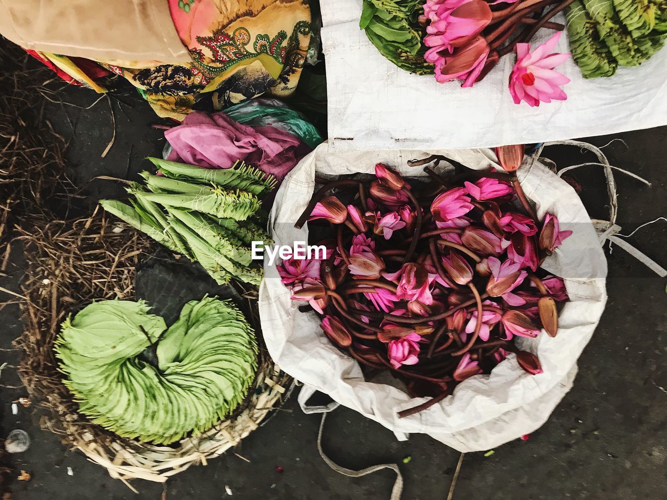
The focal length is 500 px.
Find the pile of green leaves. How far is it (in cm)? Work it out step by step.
Position in the image: (157, 367)
Edges: (61, 367), (255, 367)
Span in pixels = 255 - 61 = 194 px
True span ≈ 30.6 cm
Distance from the camera = focal length · true span / span in pixels = 500 · 30.6 / 194 = 78.9 cm
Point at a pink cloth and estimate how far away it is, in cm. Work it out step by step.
Position in the image: (233, 145)
Edges: (164, 135), (305, 154)
Span in pixels = √((305 - 164)² + (154 - 135)²) = 142 px
True span ≈ 20.3 cm
Distance from the camera = focal length · true span / span in pixels = 500 · 20.3 / 142 = 71.5 cm
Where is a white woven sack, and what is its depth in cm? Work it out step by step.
Position in the image: (478, 394)
Edges: (262, 290), (588, 340)
Span in pixels = √((588 - 262)² + (340 - 290)²) = 330 px
True span ≈ 45.4 cm
Distance from the camera = focal length · true span / span in pixels = 500 · 45.4 / 330 = 68.8 cm
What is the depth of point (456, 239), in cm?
68.7
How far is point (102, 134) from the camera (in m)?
0.911
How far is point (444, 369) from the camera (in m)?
0.740
